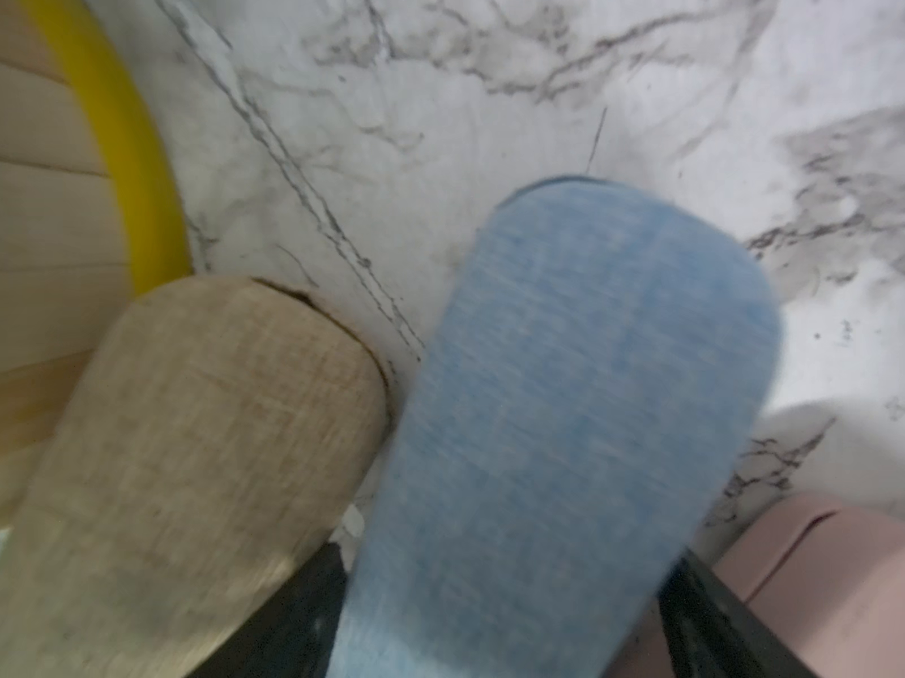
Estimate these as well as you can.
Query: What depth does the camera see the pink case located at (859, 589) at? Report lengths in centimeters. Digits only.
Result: 7.6
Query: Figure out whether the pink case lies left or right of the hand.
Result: right
